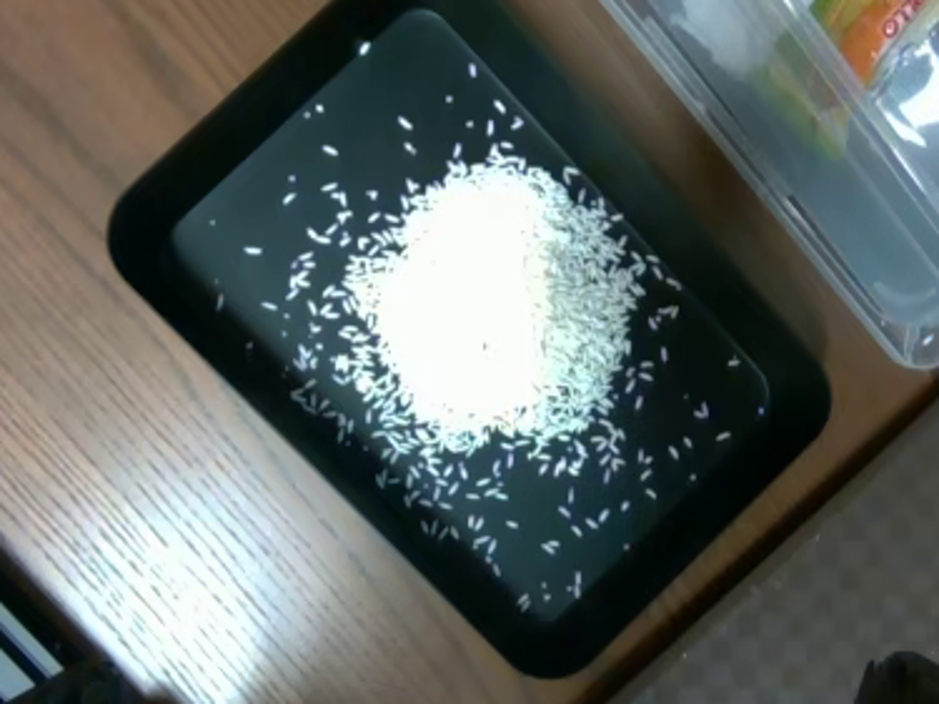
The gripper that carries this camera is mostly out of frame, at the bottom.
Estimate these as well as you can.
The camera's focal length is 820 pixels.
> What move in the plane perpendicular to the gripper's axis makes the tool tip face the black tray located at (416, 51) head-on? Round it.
Move 1 inch left and 2 inches up to align with the black tray.
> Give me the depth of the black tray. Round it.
It's roughly 14 inches from the lens.
